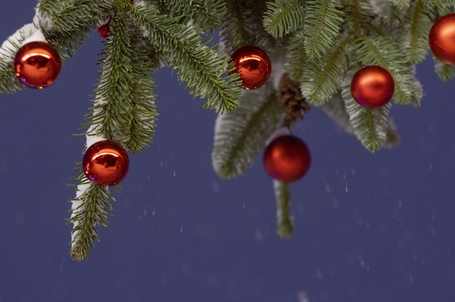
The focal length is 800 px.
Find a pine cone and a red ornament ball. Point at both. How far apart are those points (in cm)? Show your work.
Pine cone: pixel (291, 99), depth ≈ 103.5 cm
Red ornament ball: pixel (286, 158), depth ≈ 110.2 cm
Difference in the image plane ≈ 7.7 cm
Depth difference = 110.2 − 103.5 = 6.7 cm
Total distance = √(difference in the image plane² + depth difference²) = √(7.7² + 6.7²) = 10.2 cm
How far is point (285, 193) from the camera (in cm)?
119.3
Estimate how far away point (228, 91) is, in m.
0.815
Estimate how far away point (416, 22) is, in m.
0.932
